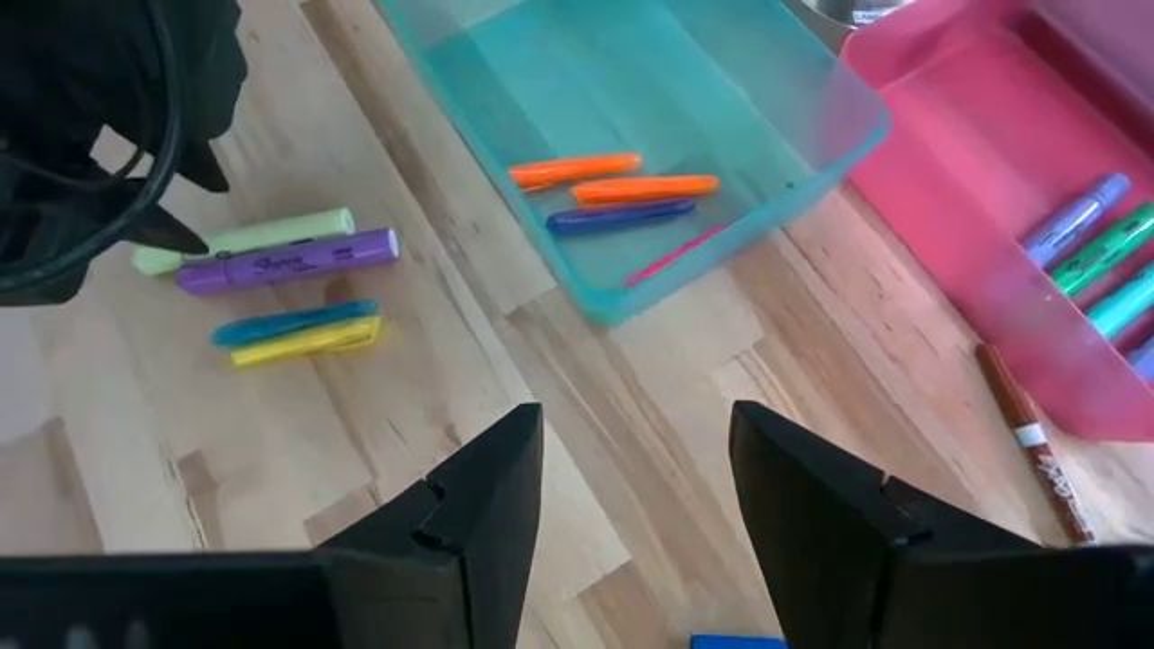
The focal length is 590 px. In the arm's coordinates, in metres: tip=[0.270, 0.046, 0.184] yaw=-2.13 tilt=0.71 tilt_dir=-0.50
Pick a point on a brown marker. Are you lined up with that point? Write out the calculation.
Brown marker: at (1028, 442)
Going straight down, the gripper lands at: (630, 495)
Error right in the picture ≈ 0.207 m
Error up in the picture ≈ 0.024 m
Picture right, in the arm's axes = (cos(yaw), sin(yaw)) = (cos(-2.13), sin(-2.13)) = (-0.531, -0.848)
Picture up, in the arm's axes = (-sin(yaw), cos(yaw)) = (0.848, -0.531)
Move = error right * picture right + error up * picture up = 0.207 * (-0.531, -0.848) + 0.024 * (0.848, -0.531) = (-0.090, -0.188) m
New position = tip + move = (0.270, 0.046) + (-0.090, -0.188) = (0.180, -0.142) m
Length of the move = sqrt((-0.090)^2 + (-0.188)^2) = 0.208 m
Lined up (within 0.02 m)? 0.208 >= 0.02, so no
